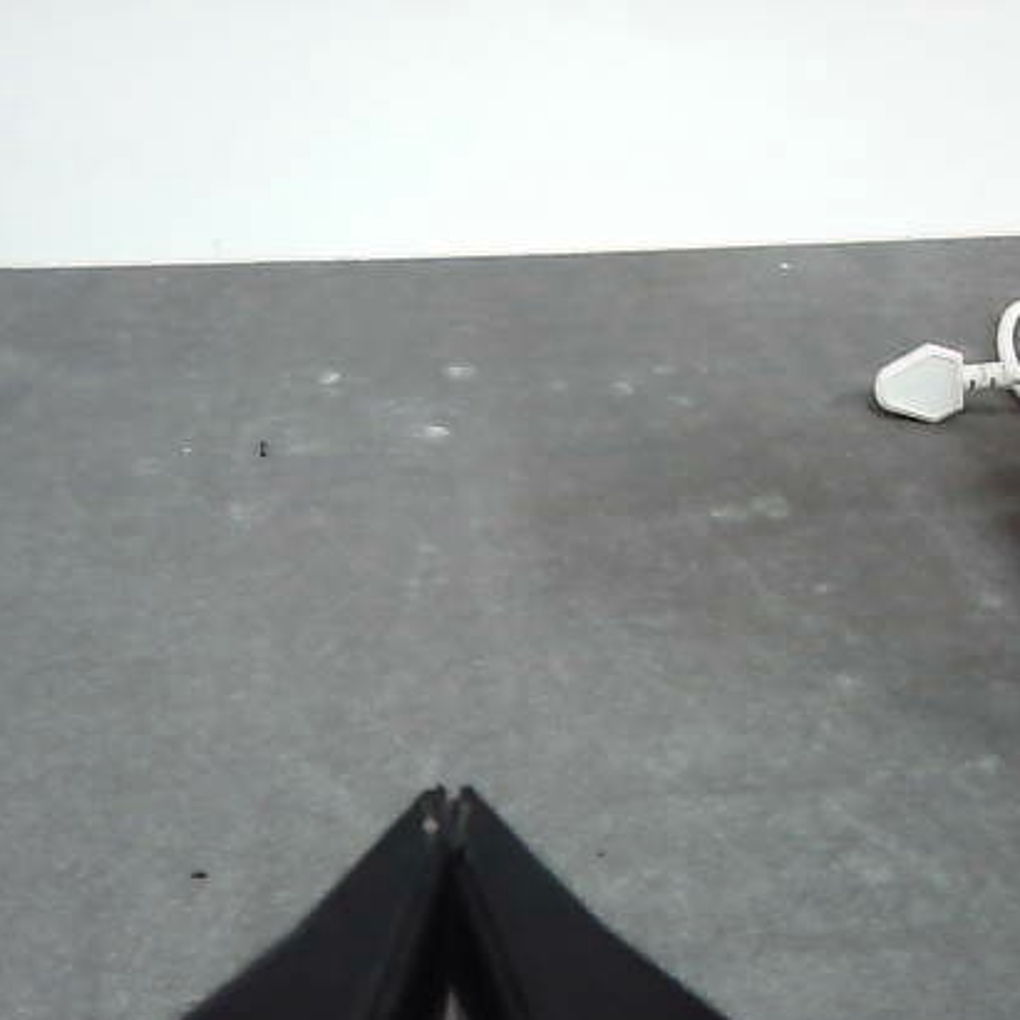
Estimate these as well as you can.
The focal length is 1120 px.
Prompt: I'm curious how wide the white plug near (926, 378) is.
Response: I'd estimate 3.7 cm.

